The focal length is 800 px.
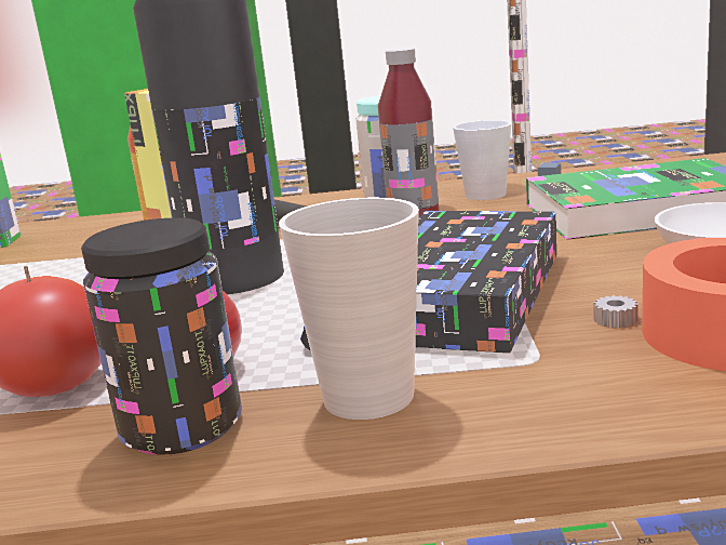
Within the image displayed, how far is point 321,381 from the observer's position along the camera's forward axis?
1.519 ft

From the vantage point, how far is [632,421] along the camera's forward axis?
0.425m

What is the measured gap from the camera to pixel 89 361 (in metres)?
0.515

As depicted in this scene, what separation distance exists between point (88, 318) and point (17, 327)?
40 mm

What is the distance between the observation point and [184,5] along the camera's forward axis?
1.997ft

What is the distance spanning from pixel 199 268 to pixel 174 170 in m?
0.255

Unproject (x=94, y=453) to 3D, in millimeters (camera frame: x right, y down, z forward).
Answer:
(-149, 101, 455)

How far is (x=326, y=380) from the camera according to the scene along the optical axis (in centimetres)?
45.6

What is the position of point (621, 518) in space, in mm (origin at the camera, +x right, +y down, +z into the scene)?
(472, 449, 1448)

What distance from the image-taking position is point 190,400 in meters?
0.433

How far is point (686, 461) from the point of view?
0.394 m

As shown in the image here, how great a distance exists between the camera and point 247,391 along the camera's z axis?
0.507 metres

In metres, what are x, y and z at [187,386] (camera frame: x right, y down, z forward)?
(-0.092, 0.060, 0.430)

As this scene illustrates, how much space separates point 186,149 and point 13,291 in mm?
191

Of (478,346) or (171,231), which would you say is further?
(478,346)

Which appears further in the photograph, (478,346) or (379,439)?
(478,346)

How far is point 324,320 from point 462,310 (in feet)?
0.392

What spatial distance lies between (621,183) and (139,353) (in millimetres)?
542

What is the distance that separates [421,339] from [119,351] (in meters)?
0.201

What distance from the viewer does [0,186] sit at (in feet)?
2.984
